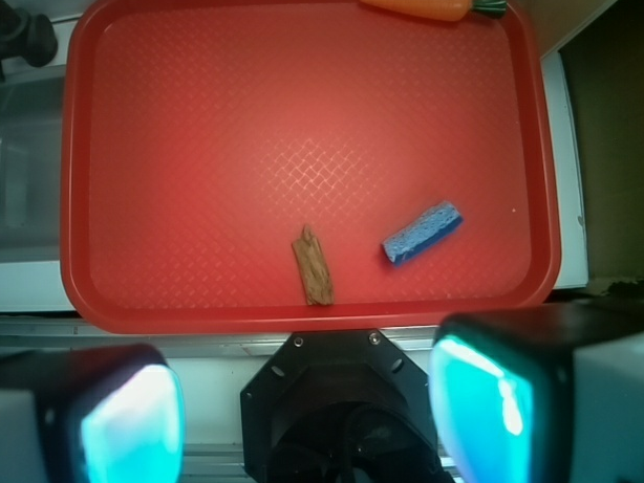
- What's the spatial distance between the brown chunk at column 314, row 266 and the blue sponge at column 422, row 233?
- 9.0 cm
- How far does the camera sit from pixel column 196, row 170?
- 28.6 cm
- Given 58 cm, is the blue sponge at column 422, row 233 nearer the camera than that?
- yes
